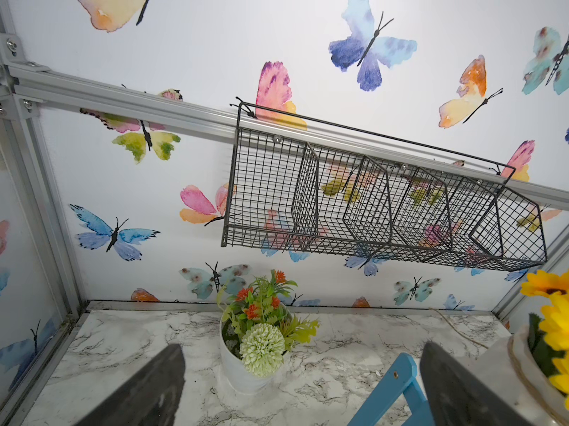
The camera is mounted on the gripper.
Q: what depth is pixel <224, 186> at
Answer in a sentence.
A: From where the picture was taken, pixel <224, 186> is about 451 mm away.
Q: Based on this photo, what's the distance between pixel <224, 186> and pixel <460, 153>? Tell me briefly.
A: The estimated distance from pixel <460, 153> to pixel <224, 186> is 444 mm.
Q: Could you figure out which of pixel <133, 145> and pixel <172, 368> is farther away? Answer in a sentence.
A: Measured from the camera, the farther of pixel <133, 145> and pixel <172, 368> is pixel <133, 145>.
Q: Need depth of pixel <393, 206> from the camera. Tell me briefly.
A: The camera depth at pixel <393, 206> is 503 mm.
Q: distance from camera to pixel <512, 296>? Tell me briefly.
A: From the lens, pixel <512, 296> is about 733 mm away.
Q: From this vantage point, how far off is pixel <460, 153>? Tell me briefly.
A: From the lens, pixel <460, 153> is about 432 mm away.
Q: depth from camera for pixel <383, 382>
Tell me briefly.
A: The depth of pixel <383, 382> is 240 mm.
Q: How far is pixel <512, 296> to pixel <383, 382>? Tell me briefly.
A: The distance of pixel <512, 296> from pixel <383, 382> is about 817 mm.
